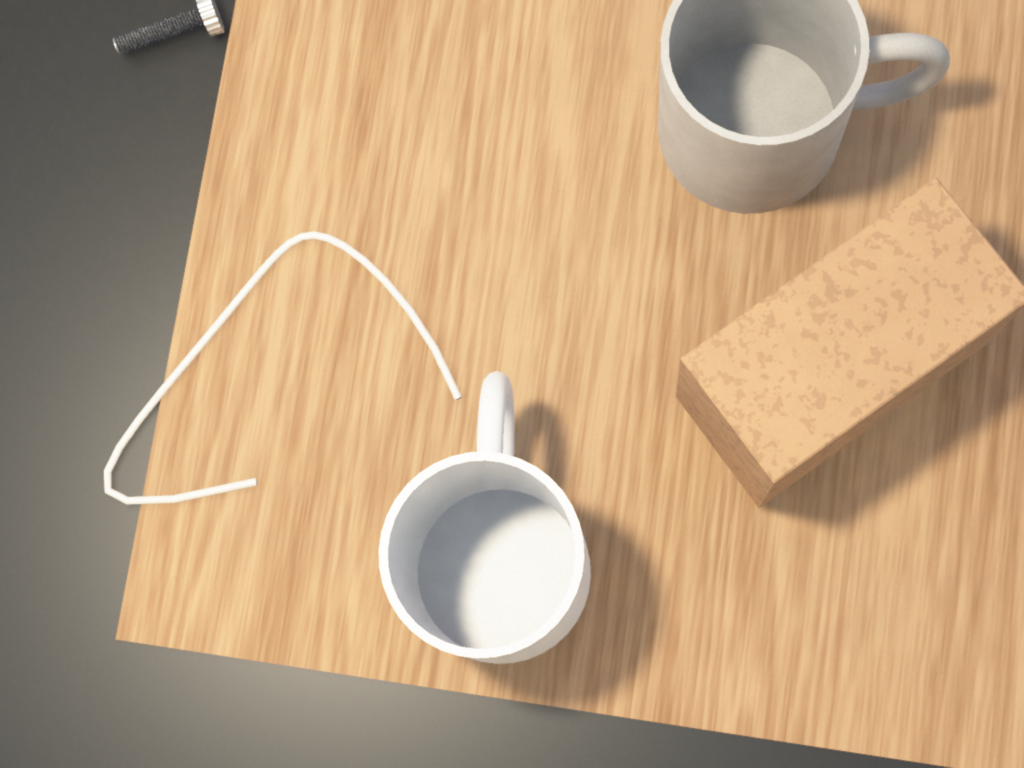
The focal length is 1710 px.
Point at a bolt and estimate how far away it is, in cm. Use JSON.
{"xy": [173, 27], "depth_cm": 73.8}
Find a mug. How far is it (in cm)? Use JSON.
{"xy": [486, 548], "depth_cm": 69.4}
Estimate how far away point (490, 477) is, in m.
0.660
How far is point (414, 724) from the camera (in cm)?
68.7
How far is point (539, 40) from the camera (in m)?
0.736
